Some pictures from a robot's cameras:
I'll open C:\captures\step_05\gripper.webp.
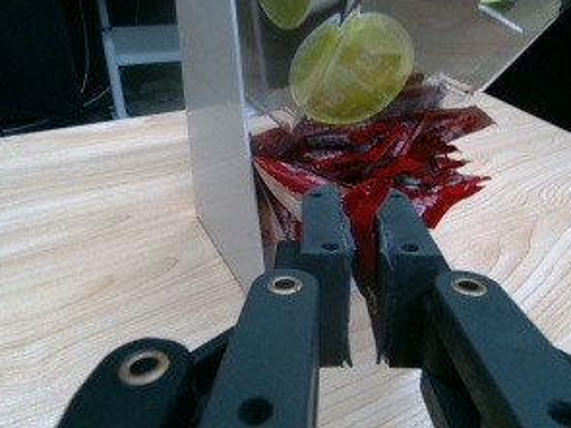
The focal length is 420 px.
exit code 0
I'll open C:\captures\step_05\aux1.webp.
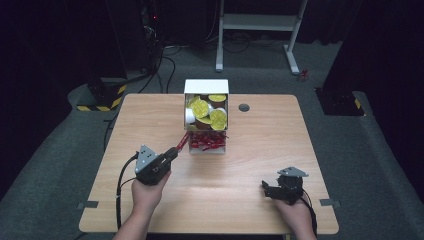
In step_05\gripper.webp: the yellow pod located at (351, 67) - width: 0.053 metres
